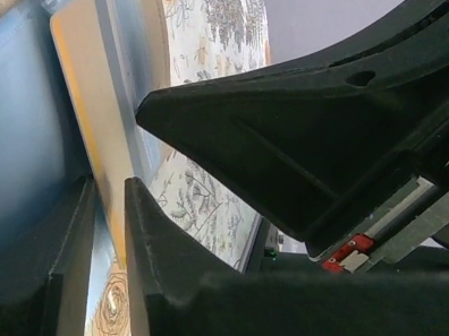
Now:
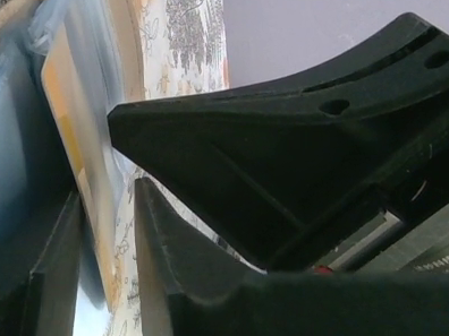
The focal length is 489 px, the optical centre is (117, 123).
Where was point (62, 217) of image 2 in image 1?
on the gripper
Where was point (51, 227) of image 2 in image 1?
on the gripper
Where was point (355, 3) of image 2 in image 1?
out of view
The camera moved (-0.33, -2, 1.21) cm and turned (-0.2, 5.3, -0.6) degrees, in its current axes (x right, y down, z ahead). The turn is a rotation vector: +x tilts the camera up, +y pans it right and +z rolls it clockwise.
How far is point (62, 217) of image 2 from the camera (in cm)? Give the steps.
Same point in image 1: it moves with the camera, so can't triangulate
Depth ≈ 10.7 cm
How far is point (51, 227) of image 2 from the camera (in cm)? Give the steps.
Same point in image 1: it moves with the camera, so can't triangulate
Depth ≈ 10.1 cm
